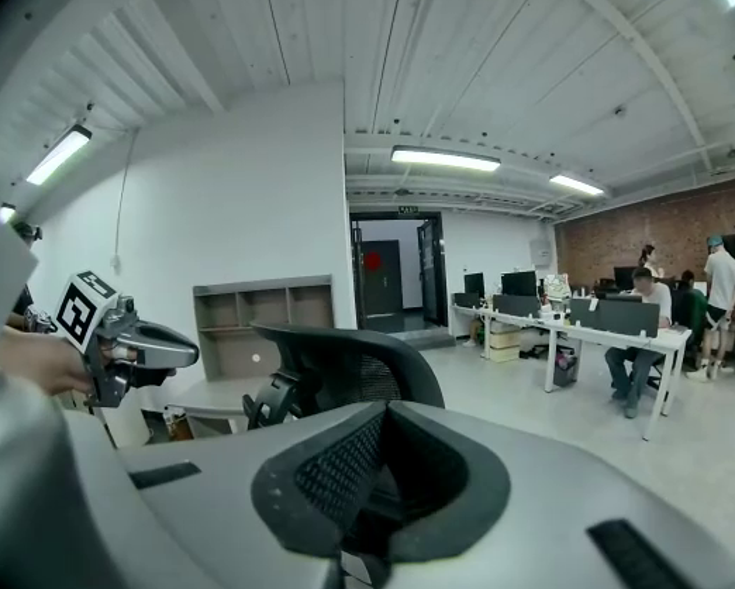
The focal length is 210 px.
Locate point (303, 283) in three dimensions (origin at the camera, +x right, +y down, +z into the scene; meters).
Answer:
(-0.385, -0.064, 1.254)

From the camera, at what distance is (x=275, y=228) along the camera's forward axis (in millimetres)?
1322

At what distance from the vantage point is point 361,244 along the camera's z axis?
452.9 centimetres

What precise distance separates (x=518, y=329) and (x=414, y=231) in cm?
298.4

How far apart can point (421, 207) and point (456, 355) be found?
3.019m

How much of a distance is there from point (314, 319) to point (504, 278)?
2615 millimetres

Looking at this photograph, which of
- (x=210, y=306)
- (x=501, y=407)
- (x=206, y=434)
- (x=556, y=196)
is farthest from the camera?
(x=556, y=196)

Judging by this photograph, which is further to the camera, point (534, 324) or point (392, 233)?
point (392, 233)

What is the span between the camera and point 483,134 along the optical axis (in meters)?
2.009

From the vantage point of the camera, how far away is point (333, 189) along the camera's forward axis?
1347 mm

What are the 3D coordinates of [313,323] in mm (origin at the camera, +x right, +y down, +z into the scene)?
(-341, 180, 1312)

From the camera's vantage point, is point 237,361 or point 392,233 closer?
point 237,361

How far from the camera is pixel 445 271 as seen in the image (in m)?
4.359

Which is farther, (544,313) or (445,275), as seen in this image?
(445,275)

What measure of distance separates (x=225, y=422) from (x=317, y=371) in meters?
1.563

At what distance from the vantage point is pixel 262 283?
125.4cm

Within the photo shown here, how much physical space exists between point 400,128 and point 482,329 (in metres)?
3.523

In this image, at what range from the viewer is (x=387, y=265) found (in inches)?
182.89

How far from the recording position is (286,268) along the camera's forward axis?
132.5 cm

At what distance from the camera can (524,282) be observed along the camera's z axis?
2211 mm

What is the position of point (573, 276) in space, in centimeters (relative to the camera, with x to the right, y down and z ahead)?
(464.1, -43.4, 357.0)

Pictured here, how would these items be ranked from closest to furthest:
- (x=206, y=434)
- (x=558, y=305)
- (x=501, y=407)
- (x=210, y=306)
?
(x=206, y=434) < (x=210, y=306) < (x=501, y=407) < (x=558, y=305)

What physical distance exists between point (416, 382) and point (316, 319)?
1.143 m
